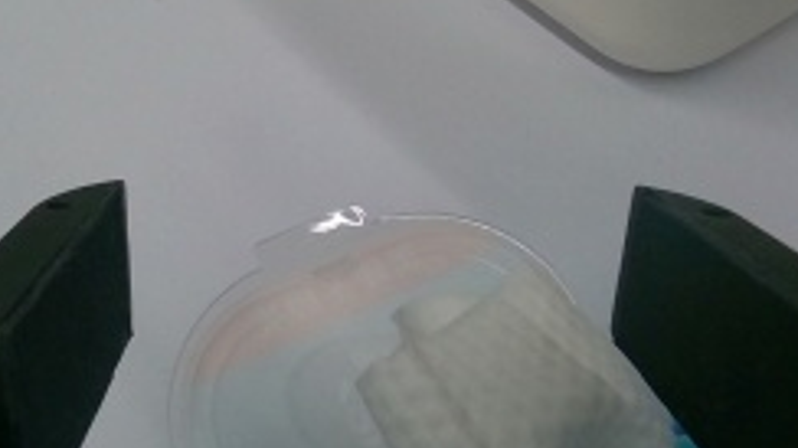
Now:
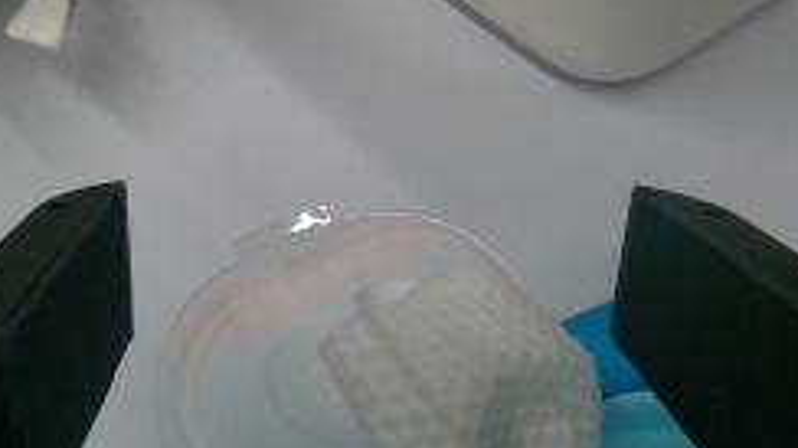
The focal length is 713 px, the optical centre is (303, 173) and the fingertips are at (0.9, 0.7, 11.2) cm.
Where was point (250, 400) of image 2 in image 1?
[273, 423]
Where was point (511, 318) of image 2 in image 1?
[578, 353]
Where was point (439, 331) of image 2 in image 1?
[497, 368]
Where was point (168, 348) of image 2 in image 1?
[184, 360]
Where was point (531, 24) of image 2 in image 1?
[578, 8]
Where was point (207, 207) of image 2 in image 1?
[226, 202]
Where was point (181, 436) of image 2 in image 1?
out of view
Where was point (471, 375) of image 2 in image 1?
[535, 422]
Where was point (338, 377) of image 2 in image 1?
[377, 418]
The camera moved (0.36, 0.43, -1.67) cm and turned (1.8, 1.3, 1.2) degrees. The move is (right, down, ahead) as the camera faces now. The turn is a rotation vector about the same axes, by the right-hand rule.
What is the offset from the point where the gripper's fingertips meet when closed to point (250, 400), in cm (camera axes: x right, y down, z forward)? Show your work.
Same point in image 1: (273, 423)
Lens distortion: small
Corrected for the turn = (273, 423) rotated by (-1.8, -1.3, -1.2) degrees = (262, 449)
Parallax in y = 449 - 400 = 49 px
Pixels from centre = 449 - 173 = 276 px
Depth = (focal length * move down - pixels from centre * move ahead) / parallax = (713 * 0.43 - 276 * (-1.67)) / 49 = (306.59 - (-460.92)) / 49 = 767.51 / 49 = 15.7 cm
Right of the camera = (x - centre x) * depth / focal length = (250 - 303) * 15.7 / 713 = -1.2 cm
Down from the camera = (y - centre y) * depth / focal length = (400 - 173) * 15.7 / 713 = 5.0 cm
Offset = (right, down, depth) - fingertips = (-1.2, 5.0, 15.7) - (0.9, 0.7, 11.2) = (-2.1, 4.3, 4.5) cm
Is that point where the fingertips would close? no
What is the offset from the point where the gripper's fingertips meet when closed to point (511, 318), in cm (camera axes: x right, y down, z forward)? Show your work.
Same point in image 1: (578, 353)
Lens distortion: small
Corrected for the turn = (578, 353) rotated by (-1.8, -1.3, -1.2) degrees = (566, 370)
Parallax in x = 566 - 511 = 55 px
Pixels from centre = 566 - 303 = 263 px
Depth = (focal length * move right - pixels from centre * move ahead) / parallax = (713 * 0.36 - 263 * (-1.67)) / 55 = (256.68 - (-439.21)) / 55 = 695.89 / 55 = 12.7 cm
Right of the camera = (x - centre x) * depth / focal length = (511 - 303) * 12.7 / 713 = 3.7 cm
Down from the camera = (y - centre y) * depth / focal length = (318 - 173) * 12.7 / 713 = 2.6 cm
Offset = (right, down, depth) - fingertips = (3.7, 2.6, 12.7) - (0.9, 0.7, 11.2) = (2.8, 1.9, 1.5) cm
Is that point where the fingertips would close? no
